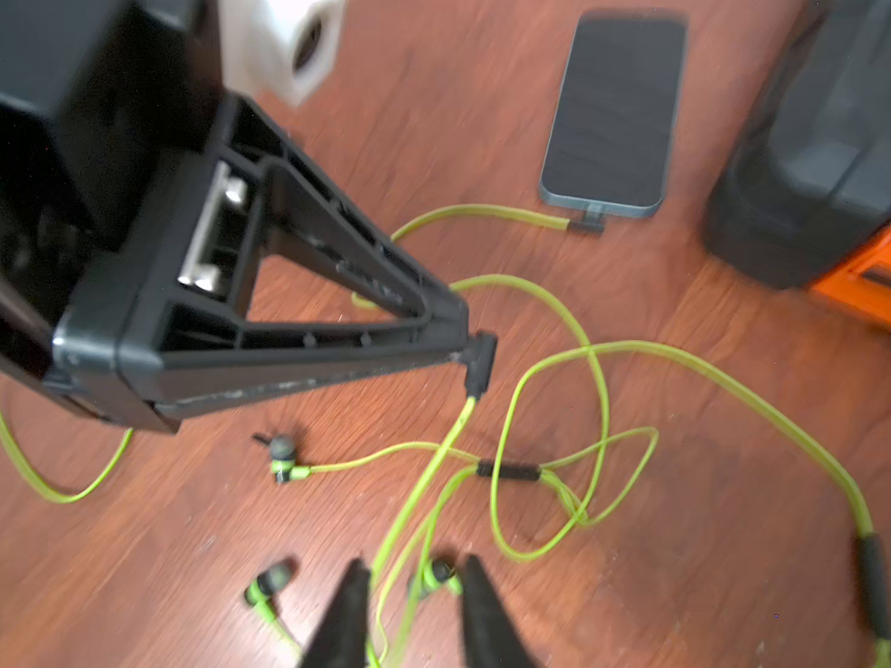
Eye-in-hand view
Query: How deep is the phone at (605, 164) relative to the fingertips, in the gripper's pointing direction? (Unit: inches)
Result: Around 8.0in forward.
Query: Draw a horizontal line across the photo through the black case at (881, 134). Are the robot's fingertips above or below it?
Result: The robot's fingertips appear below the black case at (881, 134) in the photo.
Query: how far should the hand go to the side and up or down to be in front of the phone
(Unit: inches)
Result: Translate 4.3in to the right and 2.8in up.
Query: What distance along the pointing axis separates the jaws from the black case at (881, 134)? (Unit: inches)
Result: 4.2in more.
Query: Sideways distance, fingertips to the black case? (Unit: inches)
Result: 6.7in to the right, more or less.
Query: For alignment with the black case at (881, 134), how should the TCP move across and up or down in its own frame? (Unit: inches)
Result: It's 6.7in to the right and 3.4in up.
